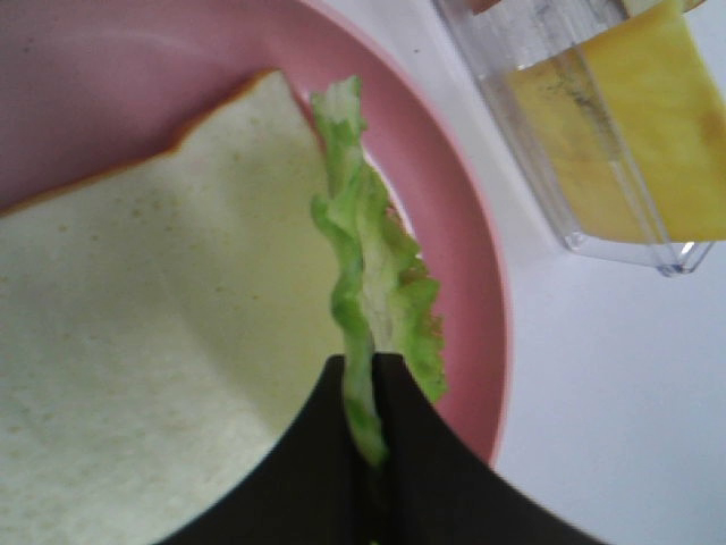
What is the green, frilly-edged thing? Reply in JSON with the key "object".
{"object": "lettuce"}
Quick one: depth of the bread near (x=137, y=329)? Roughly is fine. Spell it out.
thirteen centimetres
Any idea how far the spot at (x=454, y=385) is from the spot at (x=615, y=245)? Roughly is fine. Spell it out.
nine centimetres
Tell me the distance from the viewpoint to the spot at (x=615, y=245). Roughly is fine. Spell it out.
twenty-three centimetres
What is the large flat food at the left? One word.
Bread
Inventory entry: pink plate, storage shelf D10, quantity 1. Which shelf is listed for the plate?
Shelf D10
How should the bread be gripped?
Gently, without squashing it
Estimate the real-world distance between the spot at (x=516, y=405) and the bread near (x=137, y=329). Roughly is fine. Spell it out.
seventeen centimetres
